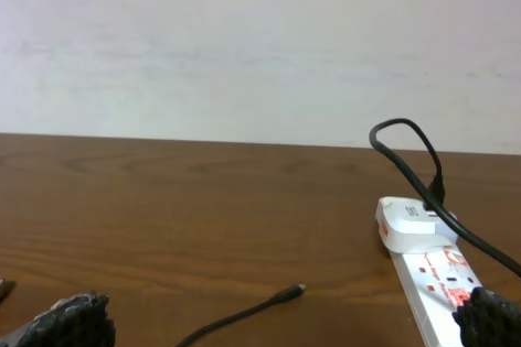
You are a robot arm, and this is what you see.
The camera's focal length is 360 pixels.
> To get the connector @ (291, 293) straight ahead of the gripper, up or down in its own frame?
For pointing at the connector @ (291, 293), the required vertical shift in gripper coordinates is down.
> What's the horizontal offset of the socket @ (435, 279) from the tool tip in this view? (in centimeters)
The lateral shift required before the jaws line up with the socket @ (435, 279) is 13.3cm right.
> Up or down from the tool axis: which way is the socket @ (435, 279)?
For pointing at the socket @ (435, 279), the required vertical shift in the tool frame is down.
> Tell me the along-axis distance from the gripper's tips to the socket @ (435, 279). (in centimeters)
Along the tool axis, the socket @ (435, 279) sits beyond the tool tip by 17.4cm.
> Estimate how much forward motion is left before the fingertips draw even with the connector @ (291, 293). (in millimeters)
For the fingertips to be even with the connector @ (291, 293), the arm must advance 178mm.
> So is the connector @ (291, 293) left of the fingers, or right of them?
Compared with the jaws, the connector @ (291, 293) is off to the right.
